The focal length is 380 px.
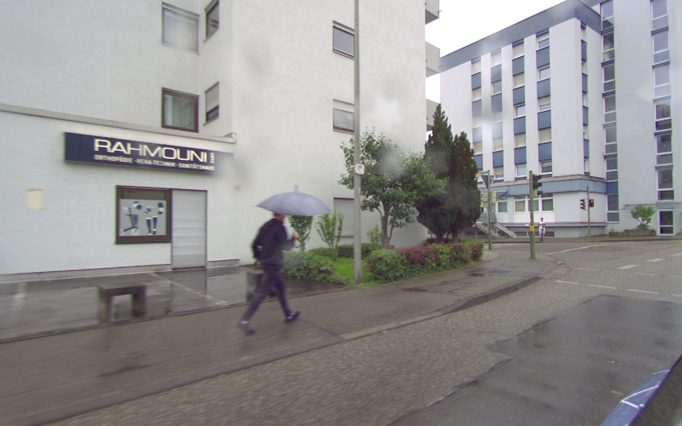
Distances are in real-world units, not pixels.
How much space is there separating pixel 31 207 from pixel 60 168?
3.19 feet

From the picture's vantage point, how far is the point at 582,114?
32719 mm

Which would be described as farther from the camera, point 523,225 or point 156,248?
point 523,225

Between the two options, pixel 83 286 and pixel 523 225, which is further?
pixel 523 225

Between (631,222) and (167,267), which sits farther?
(631,222)

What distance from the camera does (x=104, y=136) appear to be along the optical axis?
8.61m

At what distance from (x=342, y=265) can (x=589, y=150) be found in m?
32.1

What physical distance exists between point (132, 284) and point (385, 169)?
7530mm

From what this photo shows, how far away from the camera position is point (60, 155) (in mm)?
8241

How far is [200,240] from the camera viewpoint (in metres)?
10.3

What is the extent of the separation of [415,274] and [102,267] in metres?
7.40

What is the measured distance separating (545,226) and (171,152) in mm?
32076

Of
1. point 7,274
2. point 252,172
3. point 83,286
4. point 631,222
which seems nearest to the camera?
point 7,274

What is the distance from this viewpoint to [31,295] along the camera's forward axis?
25.6 feet

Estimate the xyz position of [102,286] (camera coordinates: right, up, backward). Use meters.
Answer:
(-5.53, -1.65, -8.66)

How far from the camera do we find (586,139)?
108ft

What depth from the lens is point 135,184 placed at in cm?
924

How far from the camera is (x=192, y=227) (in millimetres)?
10205

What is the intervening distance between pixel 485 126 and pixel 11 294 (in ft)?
130

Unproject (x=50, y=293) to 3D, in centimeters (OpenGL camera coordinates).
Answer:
(-627, -167, -799)

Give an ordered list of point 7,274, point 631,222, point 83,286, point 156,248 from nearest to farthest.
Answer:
point 7,274 < point 83,286 < point 156,248 < point 631,222

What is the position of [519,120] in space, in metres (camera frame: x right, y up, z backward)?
(16.80, 8.39, -36.56)

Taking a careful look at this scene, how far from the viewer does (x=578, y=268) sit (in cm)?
1119
